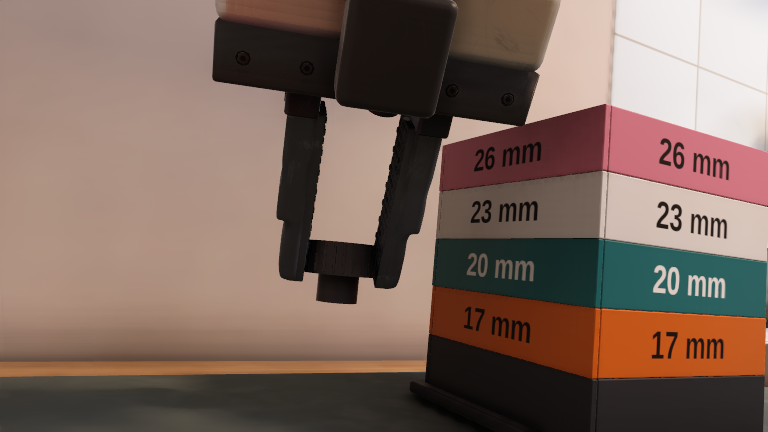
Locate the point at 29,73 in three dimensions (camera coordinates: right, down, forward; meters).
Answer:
(-0.223, -0.090, 0.355)

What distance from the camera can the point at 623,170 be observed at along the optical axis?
21.9cm

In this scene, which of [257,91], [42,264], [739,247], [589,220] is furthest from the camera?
[257,91]

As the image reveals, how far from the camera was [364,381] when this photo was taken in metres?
0.33

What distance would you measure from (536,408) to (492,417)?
0.02 meters

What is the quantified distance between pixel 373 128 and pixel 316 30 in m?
0.29

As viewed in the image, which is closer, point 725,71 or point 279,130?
point 279,130

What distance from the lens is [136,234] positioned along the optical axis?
382 mm

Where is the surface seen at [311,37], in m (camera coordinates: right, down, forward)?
(-0.023, -0.058, 0.183)

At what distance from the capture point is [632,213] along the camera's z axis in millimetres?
221

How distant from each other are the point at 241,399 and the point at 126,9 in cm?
27.7

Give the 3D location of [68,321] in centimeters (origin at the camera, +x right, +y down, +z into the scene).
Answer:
(-20.2, 6.7, 36.1)

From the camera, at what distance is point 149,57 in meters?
0.39

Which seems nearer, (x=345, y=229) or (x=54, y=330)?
(x=54, y=330)

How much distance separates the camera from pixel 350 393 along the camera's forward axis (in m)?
0.30

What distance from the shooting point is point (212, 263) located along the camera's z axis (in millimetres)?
405

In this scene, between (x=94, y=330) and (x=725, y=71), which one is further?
(x=725, y=71)

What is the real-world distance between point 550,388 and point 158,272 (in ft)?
0.91

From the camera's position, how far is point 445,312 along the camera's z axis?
29.5 cm

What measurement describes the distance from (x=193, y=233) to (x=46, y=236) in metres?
0.09

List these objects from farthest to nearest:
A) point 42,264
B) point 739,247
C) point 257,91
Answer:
point 257,91 > point 42,264 > point 739,247

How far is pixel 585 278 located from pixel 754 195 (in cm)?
10.9

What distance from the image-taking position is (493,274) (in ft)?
0.86
